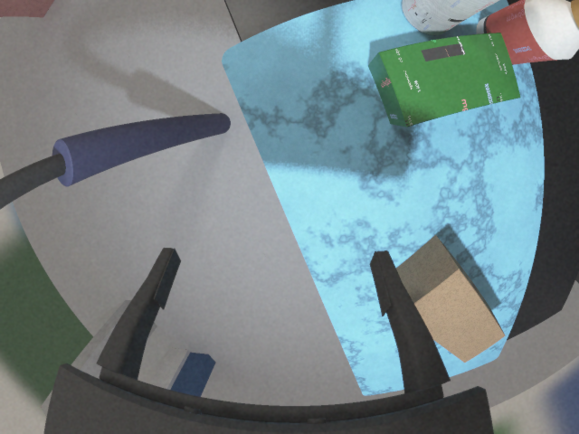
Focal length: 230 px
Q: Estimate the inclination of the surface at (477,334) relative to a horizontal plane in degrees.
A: 0
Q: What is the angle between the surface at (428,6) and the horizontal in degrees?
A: 90
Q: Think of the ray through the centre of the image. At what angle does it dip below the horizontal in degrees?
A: 63
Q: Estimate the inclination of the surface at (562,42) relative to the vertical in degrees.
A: 30
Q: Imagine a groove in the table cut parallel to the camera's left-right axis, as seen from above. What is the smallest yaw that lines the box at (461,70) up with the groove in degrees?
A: 23
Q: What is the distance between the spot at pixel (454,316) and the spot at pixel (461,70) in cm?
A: 24.3
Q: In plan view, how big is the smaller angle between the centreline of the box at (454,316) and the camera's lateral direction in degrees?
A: 38
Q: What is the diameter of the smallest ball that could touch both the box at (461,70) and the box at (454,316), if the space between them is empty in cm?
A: 13.5
